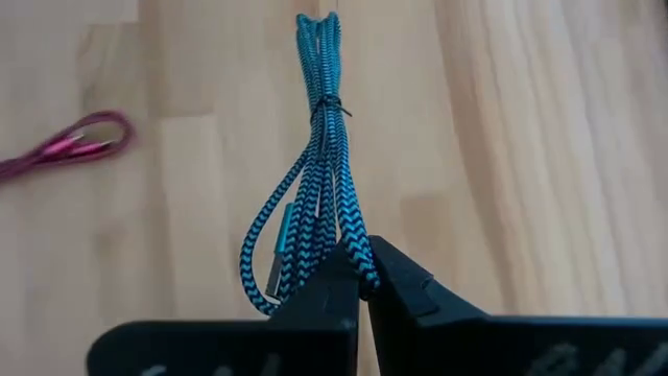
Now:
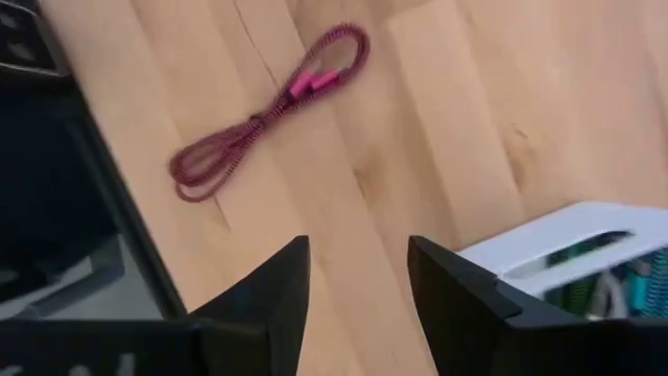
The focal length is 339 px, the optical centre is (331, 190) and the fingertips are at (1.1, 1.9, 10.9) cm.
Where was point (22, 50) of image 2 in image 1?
out of view
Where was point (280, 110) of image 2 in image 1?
[31, 163]
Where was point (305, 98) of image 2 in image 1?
[62, 160]
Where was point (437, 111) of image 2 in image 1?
[183, 203]
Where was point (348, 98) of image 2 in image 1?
[107, 171]
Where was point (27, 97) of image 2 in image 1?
out of view
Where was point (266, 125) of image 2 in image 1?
[15, 172]
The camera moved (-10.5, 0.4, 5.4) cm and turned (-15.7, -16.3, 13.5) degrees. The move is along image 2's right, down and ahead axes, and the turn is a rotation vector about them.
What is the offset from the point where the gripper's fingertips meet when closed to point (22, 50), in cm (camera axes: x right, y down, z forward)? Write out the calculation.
In image 1: out of view, so can't triangulate
Depth by eye ≈ 19.4 cm
Right of the camera ≈ -17.9 cm
Down from the camera ≈ -8.1 cm
From the fingertips = (right, down, depth) - fingertips = (-17.9, -8.1, 19.4) - (1.1, 1.9, 10.9) = (-19.0, -10.0, 8.5) cm
Would closing now pinch that exact spot? no
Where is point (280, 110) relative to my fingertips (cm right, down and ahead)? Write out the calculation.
In image 1: (31, 163)
Lens distortion: small
With the camera's turn undone = (31, 163) rotated by (15.7, 16.3, -13.5) degrees = (157, 131)
Shift in x = 157 - 280 = -123 px
Pixels from centre = 157 - 331 = -174 px
Depth = (focal length × move right - pixels from centre × move ahead) / shift = (339 × (-10.5) - (-174) × 5.4) / (-123) = (-3559.5 - (-939.6)) / (-123) = -2619.9 / (-123) = 21.3 cm
Right of the camera = (x - centre x) × depth / focal length = (280 - 331) × 21.3 / 339 = -3.2 cm
Down from the camera = (y - centre y) × depth / focal length = (110 - 190) × 21.3 / 339 = -5.0 cm
From the fingertips = (right, down, depth) - fingertips = (-3.2, -5.0, 21.3) - (1.1, 1.9, 10.9) = (-4.3, -6.9, 10.4) cm
Would closing now pinch that exact spot? no
